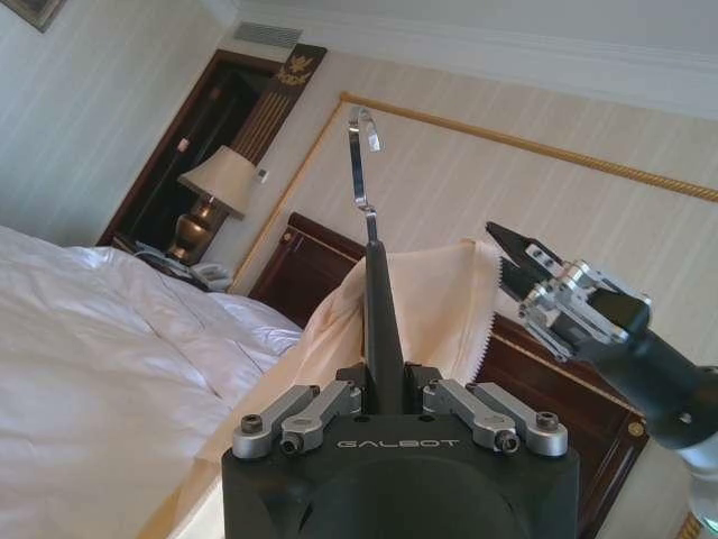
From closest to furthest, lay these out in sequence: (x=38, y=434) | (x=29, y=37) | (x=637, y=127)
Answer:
(x=38, y=434), (x=637, y=127), (x=29, y=37)

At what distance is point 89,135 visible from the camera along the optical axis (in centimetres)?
317.3

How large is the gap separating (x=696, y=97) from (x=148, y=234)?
355.9 cm

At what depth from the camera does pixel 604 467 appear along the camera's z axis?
4.962 feet

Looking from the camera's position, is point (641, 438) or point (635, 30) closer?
point (641, 438)

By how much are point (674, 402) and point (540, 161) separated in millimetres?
1941

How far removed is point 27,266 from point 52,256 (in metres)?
0.252

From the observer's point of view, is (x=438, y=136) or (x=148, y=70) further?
(x=148, y=70)

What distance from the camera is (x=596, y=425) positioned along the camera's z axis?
1565 millimetres

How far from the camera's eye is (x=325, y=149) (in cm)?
266.2

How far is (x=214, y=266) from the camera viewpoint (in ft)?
8.252

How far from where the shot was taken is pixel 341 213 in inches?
96.40

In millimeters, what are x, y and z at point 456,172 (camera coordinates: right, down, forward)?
(472, -516, 2208)

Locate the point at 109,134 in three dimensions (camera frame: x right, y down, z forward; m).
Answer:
(-1.881, -1.056, 3.272)

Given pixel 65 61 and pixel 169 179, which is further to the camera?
pixel 169 179

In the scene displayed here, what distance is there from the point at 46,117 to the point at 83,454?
10.519 ft

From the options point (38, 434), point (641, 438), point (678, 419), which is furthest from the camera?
point (641, 438)

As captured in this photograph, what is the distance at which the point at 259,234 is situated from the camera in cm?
269.3

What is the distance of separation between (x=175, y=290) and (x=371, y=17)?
2.213 metres

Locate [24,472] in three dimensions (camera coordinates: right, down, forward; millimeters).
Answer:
(-396, 230, 515)

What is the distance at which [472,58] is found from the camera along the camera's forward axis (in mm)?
2382

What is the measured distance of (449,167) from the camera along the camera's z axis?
87.98 inches

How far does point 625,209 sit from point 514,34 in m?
1.133
